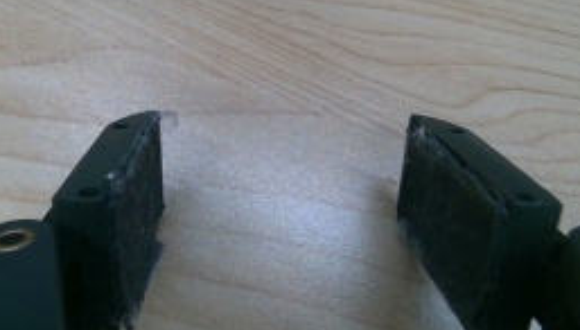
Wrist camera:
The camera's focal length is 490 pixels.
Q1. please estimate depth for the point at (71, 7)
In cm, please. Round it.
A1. It's 13 cm away.

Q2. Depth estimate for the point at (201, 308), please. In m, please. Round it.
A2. Its depth is about 0.10 m.

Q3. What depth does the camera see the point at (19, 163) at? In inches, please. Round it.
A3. Somewhere near 4 in.

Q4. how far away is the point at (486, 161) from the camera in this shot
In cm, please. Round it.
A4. Roughly 8 cm from the viewpoint.

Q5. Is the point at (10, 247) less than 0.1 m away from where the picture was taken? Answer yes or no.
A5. Yes

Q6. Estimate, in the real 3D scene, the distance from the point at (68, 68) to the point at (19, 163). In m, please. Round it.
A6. ~0.03 m

